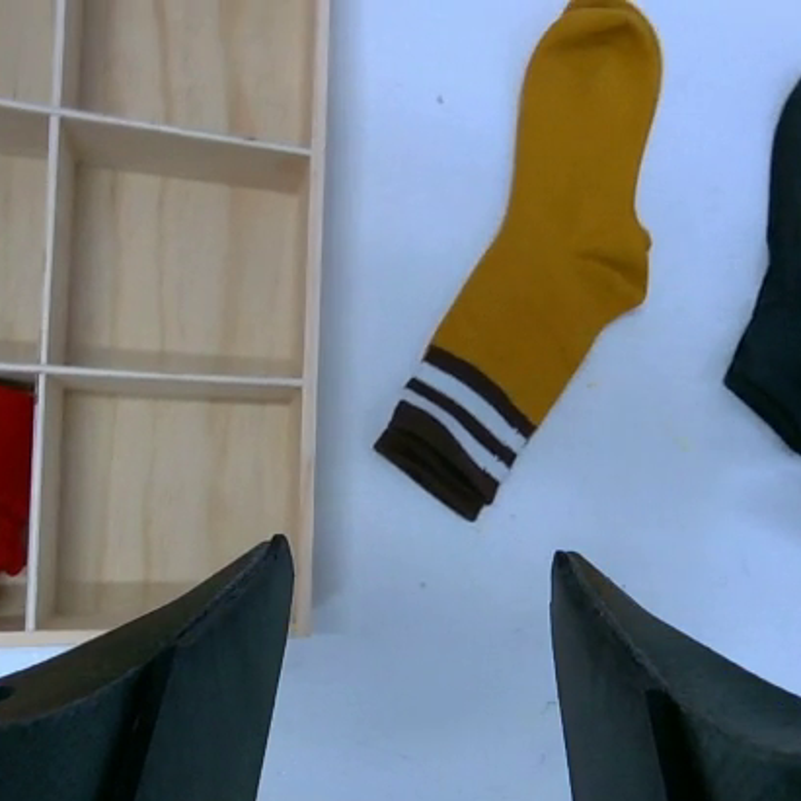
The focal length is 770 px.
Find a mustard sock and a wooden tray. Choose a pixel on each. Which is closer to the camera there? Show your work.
Mustard sock: at (564, 267), depth ≈ 43.4 cm
Wooden tray: at (78, 186), depth ≈ 36.2 cm
Depths: 36.2 < 43.4
Closer to the camera: wooden tray
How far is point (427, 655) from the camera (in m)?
0.412
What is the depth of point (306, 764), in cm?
38.9
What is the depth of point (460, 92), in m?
0.429
